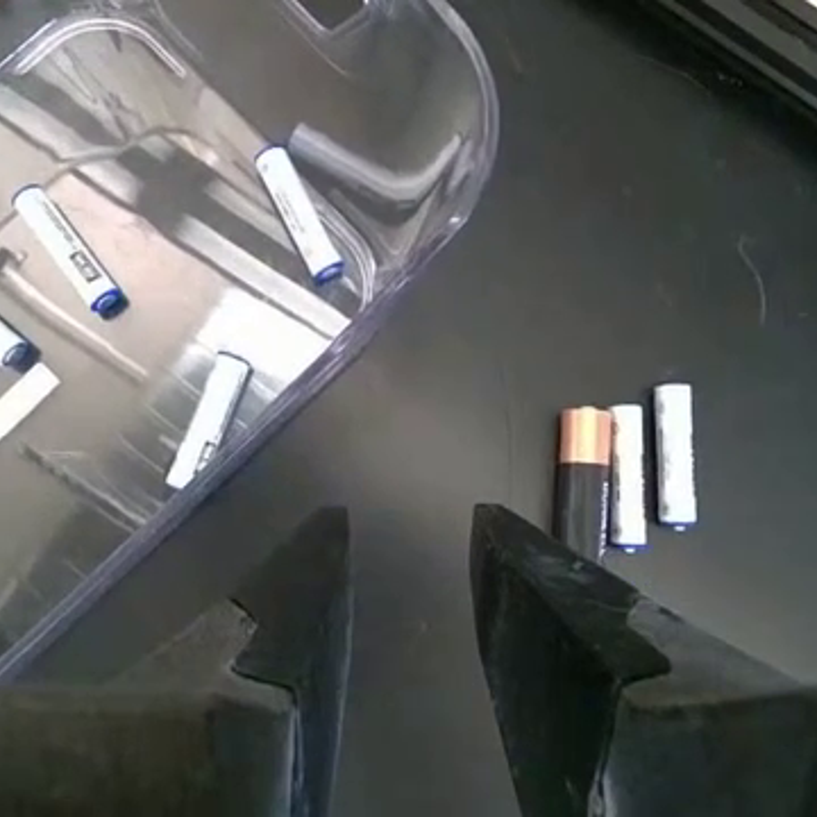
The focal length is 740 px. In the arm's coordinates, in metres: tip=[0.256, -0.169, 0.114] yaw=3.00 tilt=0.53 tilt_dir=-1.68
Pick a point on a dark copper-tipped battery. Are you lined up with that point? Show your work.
Dark copper-tipped battery: pixel (586, 423)
Going straight down, the gripper lands at: (379, 541)
Offset right in the image ≈ 0.059 m
Offset up in the image ≈ 0.034 m
Image right, in the arm's axes = (cos(yaw), sin(yaw)) = (cos(3.00), sin(3.00)) = (-0.990, 0.141)
Image up, in the arm's axes = (-sin(yaw), cos(yaw)) = (-0.141, -0.990)
Move = offset right × image right + offset up × image up = 0.059 × (-0.990, 0.141) + 0.034 × (-0.141, -0.990) = (-0.063, -0.025) m
Goal = tip + move = (0.256, -0.169) + (-0.063, -0.025) = (0.193, -0.194) m
Distance to move = √((-0.063)² + (-0.025)²) = 0.068 m
Lined up (within 0.02 m)? 0.068 ≥ 0.02, so no
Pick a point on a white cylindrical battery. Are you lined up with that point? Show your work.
White cylindrical battery: pixel (37, 207)
Going straight down, the gripper lands at: (379, 541)
Offset right in the image ≈ -0.104 m
Offset up in the image ≈ 0.101 m
Image right, in the arm's axes = (cos(yaw), sin(yaw)) = (cos(3.00), sin(3.00)) = (-0.990, 0.141)
Image up, in the arm's axes = (-sin(yaw), cos(yaw)) = (-0.141, -0.990)
Move = offset right × image right + offset up × image up = -0.104 × (-0.990, 0.141) + 0.101 × (-0.141, -0.990) = (0.089, -0.115) m
Goal = tip + move = (0.256, -0.169) + (0.089, -0.115) = (0.345, -0.284) m
Distance to move = √(0.089² + (-0.115)²) = 0.145 m
Lined up (within 0.02 m)? 0.145 ≥ 0.02, so no
